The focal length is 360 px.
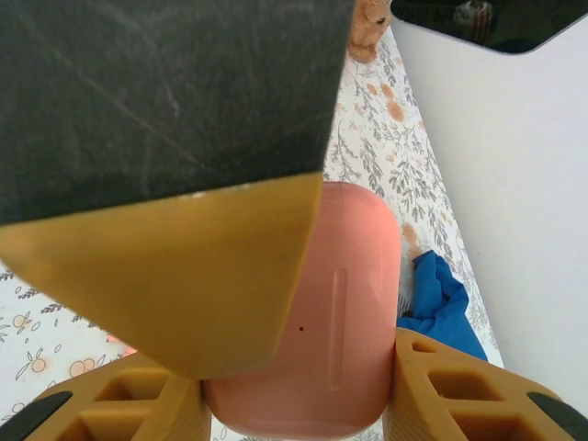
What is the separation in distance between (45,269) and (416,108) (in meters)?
0.696

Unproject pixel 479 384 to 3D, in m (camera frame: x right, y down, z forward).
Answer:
(0.034, 0.031, 0.067)

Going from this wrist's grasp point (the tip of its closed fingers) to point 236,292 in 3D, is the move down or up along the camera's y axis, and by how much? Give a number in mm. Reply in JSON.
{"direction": "up", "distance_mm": 25}

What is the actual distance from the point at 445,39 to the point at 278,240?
2.504ft

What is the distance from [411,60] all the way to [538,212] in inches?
15.39

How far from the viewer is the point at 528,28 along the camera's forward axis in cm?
9.5

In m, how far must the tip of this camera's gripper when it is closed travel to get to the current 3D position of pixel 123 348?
0.242

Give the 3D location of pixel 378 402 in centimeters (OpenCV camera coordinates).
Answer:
(1.7, 3.8, 7.5)

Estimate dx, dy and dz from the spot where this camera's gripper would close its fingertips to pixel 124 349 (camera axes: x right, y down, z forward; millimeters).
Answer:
(-135, 68, 189)

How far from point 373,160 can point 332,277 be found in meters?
0.483

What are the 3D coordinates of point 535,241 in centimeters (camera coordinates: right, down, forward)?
(35.7, 3.2, 53.4)

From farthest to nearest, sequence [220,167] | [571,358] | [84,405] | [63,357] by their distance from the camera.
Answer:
[571,358] > [63,357] > [84,405] > [220,167]

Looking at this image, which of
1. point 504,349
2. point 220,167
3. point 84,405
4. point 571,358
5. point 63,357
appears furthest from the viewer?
point 504,349

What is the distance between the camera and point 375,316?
2.99 inches

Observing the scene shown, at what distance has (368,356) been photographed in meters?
0.076

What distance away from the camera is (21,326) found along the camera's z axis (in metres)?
0.254

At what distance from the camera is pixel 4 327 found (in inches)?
9.78

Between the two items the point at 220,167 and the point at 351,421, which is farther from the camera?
the point at 351,421

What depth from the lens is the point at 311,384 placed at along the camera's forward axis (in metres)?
0.075

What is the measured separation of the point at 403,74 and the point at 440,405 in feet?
2.322

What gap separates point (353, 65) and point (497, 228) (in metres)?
0.354

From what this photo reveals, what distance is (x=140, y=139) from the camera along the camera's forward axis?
0.117ft

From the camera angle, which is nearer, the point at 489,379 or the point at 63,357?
the point at 489,379

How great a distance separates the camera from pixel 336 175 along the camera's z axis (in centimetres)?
48.2

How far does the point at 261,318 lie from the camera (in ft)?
0.163

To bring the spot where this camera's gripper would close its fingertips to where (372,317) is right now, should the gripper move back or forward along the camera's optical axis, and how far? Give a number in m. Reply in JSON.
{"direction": "back", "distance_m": 0.018}

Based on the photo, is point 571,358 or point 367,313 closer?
point 367,313
